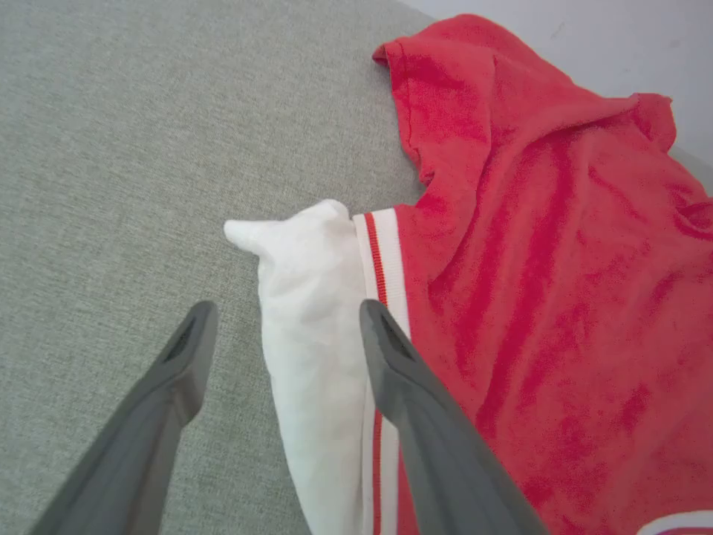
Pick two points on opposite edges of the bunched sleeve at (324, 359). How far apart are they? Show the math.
Real size ≈ 10.5 cm
Endpoints: (286, 219), (361, 491)
Size in pixels = √((361 - 286)² + (491 - 219)²) = 282 px
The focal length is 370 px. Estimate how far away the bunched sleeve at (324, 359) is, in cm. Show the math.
Depth = focal length · real size / size in pixels = 370 · 10.5 / 282 = 13.8 cm
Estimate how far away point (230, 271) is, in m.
0.158
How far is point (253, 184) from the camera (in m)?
0.176
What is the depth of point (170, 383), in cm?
7.6
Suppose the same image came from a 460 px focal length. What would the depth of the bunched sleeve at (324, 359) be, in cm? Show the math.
Depth = focal length · real size / size in pixels = 460 · 10.5 / 282 = 17.1 cm
